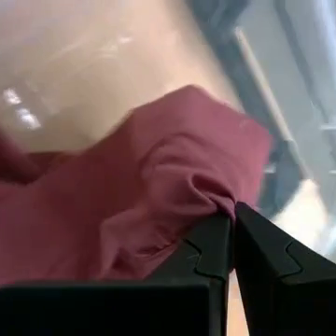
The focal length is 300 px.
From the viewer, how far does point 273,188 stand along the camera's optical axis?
0.35m

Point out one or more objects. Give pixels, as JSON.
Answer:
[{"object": "maroon cloth", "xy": [98, 200]}]

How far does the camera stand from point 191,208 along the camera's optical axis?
9.8 cm

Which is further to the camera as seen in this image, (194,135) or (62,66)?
(62,66)

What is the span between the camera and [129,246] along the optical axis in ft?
0.37

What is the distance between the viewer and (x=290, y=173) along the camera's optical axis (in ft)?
1.21

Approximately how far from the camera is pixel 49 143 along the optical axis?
234 mm

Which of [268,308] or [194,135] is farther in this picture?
[194,135]

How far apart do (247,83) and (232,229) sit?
0.881 feet

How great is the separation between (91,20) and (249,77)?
0.560 ft

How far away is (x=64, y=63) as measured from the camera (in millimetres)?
231

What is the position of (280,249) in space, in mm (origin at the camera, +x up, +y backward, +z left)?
(-19, -67, -26)

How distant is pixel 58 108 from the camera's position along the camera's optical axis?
0.768 ft

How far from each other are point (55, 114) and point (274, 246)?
204 mm

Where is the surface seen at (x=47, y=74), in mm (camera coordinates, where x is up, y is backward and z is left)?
(66, -227, 84)

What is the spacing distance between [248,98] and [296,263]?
0.957ft

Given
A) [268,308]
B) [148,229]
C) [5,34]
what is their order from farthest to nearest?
1. [5,34]
2. [148,229]
3. [268,308]

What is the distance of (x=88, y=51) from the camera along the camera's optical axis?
23.8cm
